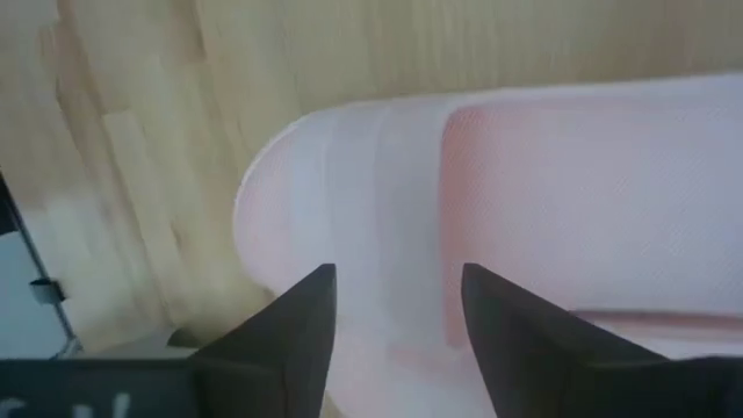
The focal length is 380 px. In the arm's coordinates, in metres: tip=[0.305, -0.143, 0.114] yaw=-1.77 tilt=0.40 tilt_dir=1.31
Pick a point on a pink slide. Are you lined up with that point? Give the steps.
Pink slide: pixel (510, 221)
Spot straight below the gripper: (471, 178)
Error right in the picture ~ 0.025 m
Error up in the picture ~ -0.001 m
Picture right, in the arm's axes = (cos(yaw), sin(yaw)) = (cos(-1.77), sin(-1.77)) = (-0.198, -0.980)
Picture up, in the arm's axes = (-sin(yaw), cos(yaw)) = (0.980, -0.198)
Move = error right * picture right + error up * picture up = 0.025 * (-0.198, -0.980) + (-0.001) * (0.980, -0.198) = (-0.006, -0.024) m
Target = tip + move = (0.305, -0.143) + (-0.006, -0.024) = (0.299, -0.167) m
Distance to move = sqrt((-0.006)**2 + (-0.024)**2) = 0.025 m
Lined up (within 0.02 m)? 0.025 >= 0.02, so no
